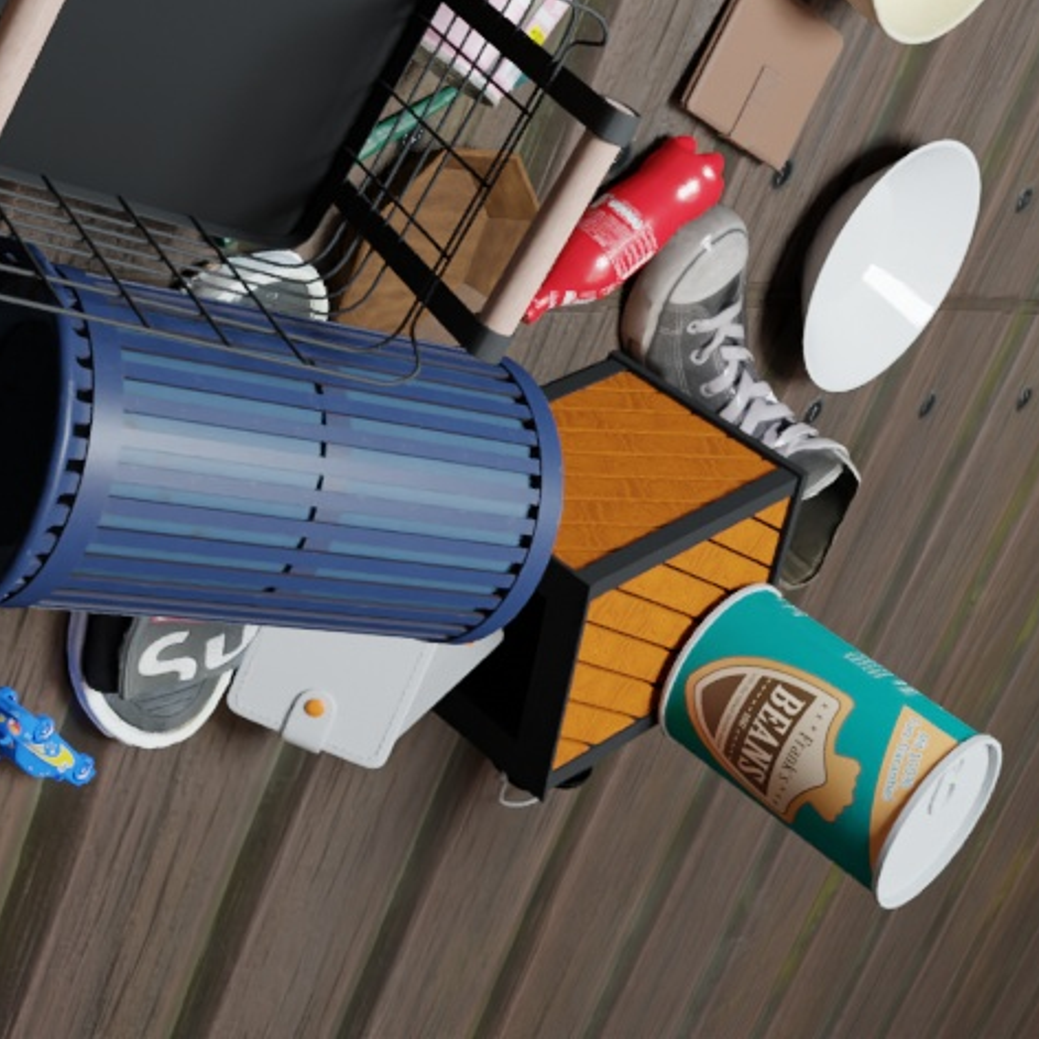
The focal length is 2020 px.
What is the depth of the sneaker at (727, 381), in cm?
115.3
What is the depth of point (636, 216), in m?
1.03
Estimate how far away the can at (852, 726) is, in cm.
104.6
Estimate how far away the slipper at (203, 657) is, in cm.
92.0
